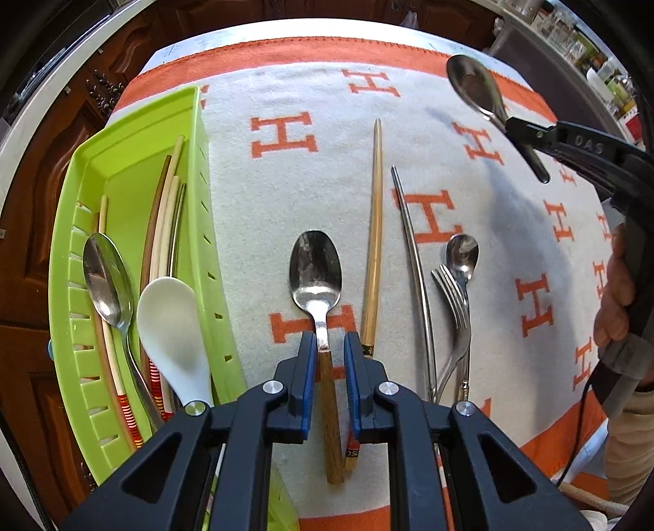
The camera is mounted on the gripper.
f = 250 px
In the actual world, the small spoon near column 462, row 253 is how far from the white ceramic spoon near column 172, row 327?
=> 173 millimetres
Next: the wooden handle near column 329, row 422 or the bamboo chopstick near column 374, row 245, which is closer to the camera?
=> the wooden handle
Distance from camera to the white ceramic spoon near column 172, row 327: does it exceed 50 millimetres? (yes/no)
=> yes
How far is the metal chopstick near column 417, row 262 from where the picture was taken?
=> 145 millimetres
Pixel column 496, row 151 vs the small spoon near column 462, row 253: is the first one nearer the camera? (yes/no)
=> no
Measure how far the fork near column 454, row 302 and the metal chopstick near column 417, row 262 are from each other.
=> 35 millimetres
